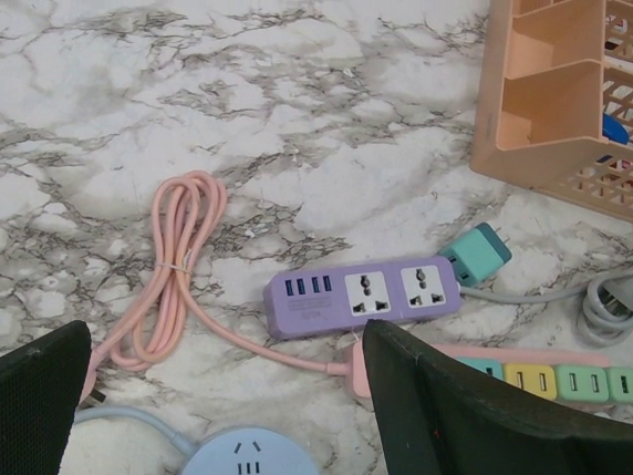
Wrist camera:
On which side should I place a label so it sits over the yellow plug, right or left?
Right
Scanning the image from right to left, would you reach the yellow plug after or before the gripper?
Before
